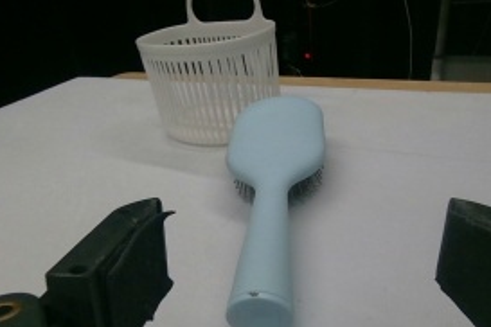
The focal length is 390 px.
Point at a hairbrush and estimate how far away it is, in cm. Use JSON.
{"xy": [272, 185], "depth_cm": 24.3}
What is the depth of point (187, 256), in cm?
24.3
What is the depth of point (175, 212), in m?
0.28
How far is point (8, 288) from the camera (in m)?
0.24
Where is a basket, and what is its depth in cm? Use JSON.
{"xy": [211, 79], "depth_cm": 33.0}
